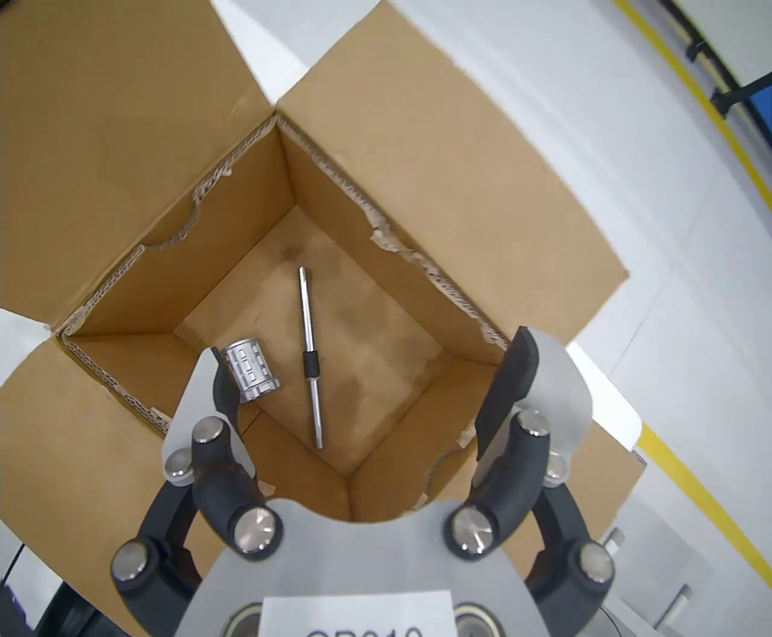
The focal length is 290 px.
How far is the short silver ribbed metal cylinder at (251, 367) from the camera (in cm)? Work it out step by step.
True size: about 6.3 cm
Edges: (241, 340), (261, 394)
Size in the image = sqrt((261 - 241)^2 + (394 - 340)^2) = 58 px
Depth = focal length * true size / size in the image = 290 * 6.3 / 58 = 31.5 cm
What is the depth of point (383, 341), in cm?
38.6
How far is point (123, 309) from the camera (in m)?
0.236
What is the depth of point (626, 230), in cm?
119.1
